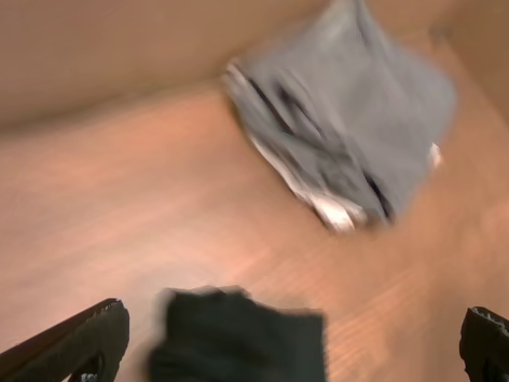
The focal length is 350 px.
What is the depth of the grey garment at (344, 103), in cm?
49.1
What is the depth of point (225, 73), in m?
0.526
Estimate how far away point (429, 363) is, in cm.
47.1
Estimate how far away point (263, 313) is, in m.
0.378
